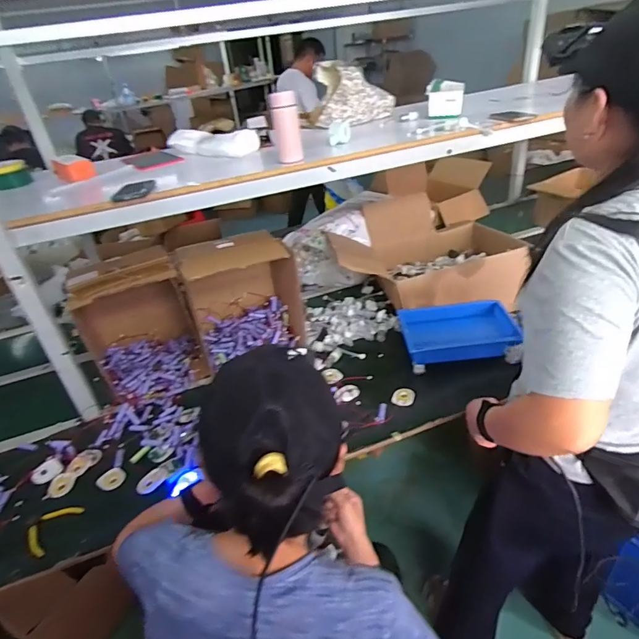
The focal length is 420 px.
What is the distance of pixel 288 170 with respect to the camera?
109.4cm

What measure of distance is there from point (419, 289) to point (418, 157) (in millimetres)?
373

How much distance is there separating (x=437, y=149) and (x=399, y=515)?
1229mm

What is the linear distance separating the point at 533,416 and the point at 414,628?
0.962ft

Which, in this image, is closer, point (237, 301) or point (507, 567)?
point (507, 567)

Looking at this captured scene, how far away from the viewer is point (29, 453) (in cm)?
110.3

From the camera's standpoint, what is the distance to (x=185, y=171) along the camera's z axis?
1462 mm

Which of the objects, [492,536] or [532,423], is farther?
[492,536]

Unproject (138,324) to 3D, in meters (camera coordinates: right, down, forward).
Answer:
(-0.580, 0.015, 1.351)

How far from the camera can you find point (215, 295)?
130.4 cm

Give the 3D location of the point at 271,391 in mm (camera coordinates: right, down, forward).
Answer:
(-47, 71, 419)

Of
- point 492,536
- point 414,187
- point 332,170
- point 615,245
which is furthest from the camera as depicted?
point 414,187

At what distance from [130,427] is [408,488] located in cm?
101.8

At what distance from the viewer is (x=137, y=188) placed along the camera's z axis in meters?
1.09

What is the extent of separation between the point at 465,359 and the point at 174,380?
81.3cm

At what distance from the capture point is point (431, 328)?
4.023 ft

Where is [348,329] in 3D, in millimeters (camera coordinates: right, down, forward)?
(91, 32, 1309)

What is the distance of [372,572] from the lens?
0.52 metres

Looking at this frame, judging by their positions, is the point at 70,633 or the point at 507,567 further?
the point at 70,633

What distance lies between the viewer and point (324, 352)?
122.5 cm

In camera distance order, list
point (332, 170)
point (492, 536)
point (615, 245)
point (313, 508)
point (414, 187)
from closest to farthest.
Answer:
point (313, 508), point (615, 245), point (492, 536), point (332, 170), point (414, 187)

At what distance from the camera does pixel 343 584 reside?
1.607 ft

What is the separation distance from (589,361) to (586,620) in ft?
3.47
